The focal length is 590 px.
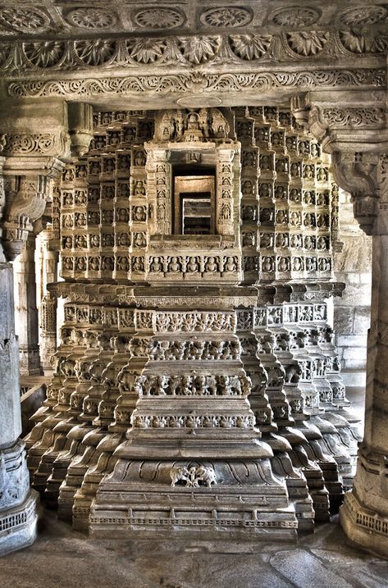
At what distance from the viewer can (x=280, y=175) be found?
7070mm

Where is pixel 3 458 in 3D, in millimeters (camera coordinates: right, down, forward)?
(-1629, 1411, 5020)

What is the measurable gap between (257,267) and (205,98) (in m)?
2.10

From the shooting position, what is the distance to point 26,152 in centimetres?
507

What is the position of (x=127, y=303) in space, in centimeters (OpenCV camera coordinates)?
(-78, 12, 688)

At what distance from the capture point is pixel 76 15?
4.54 m

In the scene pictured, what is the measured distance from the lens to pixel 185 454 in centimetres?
563

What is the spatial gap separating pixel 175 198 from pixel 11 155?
1.85 metres

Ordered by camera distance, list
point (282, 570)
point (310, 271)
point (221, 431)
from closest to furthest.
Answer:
point (282, 570), point (221, 431), point (310, 271)

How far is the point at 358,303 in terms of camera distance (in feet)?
37.7

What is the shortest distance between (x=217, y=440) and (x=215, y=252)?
1.85 metres

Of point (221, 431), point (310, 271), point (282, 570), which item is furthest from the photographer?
point (310, 271)

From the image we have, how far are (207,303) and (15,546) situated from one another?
9.15ft

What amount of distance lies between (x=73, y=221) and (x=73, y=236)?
188 mm

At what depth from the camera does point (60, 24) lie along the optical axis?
4688 mm

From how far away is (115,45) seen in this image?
488cm

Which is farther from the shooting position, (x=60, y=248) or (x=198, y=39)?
(x=60, y=248)

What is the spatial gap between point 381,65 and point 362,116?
43cm

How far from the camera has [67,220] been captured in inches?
293

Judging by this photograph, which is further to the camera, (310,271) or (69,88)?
(310,271)

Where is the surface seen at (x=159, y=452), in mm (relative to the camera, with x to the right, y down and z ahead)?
(-333, 1531, 5672)

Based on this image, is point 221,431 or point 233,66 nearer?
point 233,66

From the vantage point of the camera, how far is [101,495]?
17.7 feet
